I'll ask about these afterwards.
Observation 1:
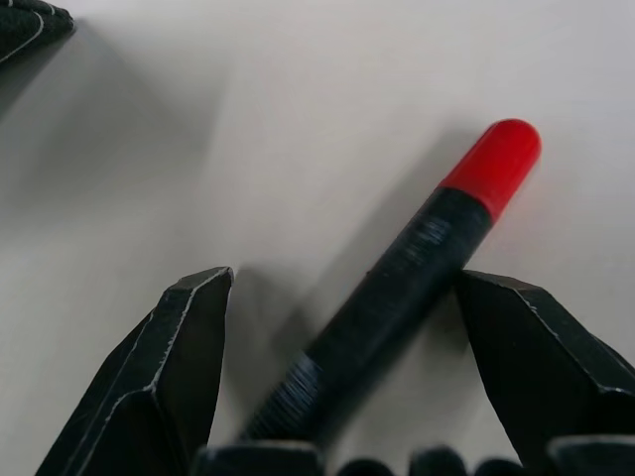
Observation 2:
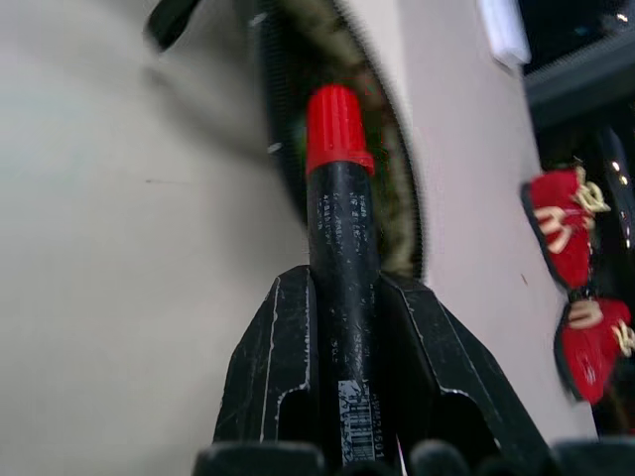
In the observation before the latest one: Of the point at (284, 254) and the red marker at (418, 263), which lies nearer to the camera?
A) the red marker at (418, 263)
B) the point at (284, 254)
A
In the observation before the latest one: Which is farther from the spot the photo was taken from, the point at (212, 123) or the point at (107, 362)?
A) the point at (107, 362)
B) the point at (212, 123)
B
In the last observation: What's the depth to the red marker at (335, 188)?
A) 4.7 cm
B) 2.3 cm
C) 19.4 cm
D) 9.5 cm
D
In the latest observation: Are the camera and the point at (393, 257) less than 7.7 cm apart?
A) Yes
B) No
B
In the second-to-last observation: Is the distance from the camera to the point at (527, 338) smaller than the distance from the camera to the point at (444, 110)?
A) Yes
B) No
A
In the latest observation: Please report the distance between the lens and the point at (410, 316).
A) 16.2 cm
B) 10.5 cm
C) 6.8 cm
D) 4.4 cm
C
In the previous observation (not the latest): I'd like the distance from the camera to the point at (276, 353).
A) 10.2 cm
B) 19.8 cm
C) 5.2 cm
A
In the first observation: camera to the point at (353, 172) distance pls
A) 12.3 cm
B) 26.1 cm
A
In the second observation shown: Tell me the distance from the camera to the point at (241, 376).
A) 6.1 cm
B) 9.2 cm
A
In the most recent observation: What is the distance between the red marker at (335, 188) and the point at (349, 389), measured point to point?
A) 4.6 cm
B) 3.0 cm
A
